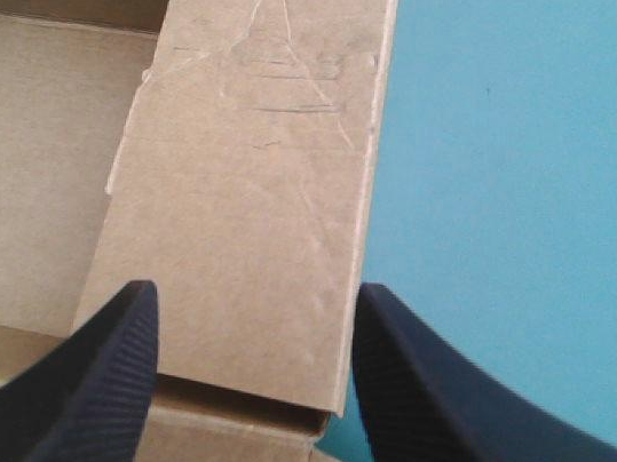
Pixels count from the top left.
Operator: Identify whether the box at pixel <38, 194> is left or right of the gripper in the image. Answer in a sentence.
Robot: The box at pixel <38, 194> is positioned to the gripper's left.
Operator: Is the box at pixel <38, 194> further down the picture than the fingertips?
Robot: No.
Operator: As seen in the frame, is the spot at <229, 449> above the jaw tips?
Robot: No.
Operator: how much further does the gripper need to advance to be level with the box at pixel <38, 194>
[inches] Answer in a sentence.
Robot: Only counting the approach direction, the box at pixel <38, 194> is forward of the fingertip plane by 7.2 in.
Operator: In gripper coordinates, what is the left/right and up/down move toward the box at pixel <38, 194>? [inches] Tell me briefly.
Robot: The gripper should go 4.6 in left and 1.9 in down.
